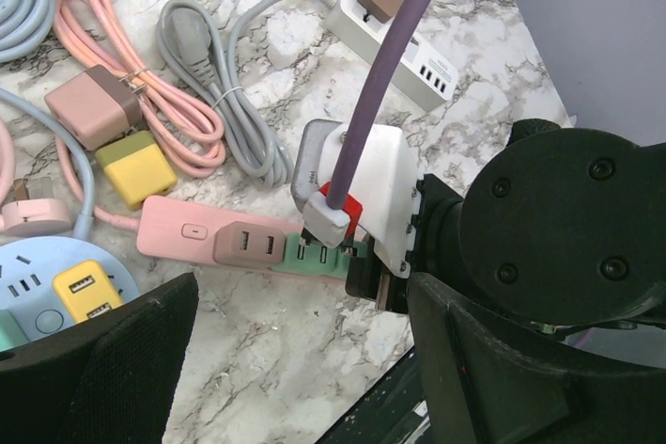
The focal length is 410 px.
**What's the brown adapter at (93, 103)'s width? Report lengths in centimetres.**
4.9 centimetres.

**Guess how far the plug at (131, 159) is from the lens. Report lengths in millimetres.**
288 millimetres.

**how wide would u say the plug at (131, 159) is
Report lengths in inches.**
1.6 inches.

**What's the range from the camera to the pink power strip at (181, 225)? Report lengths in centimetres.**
29.8 centimetres.

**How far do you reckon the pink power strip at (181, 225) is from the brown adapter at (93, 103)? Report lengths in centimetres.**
9.9 centimetres.

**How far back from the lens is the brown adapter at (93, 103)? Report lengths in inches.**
10.6 inches.

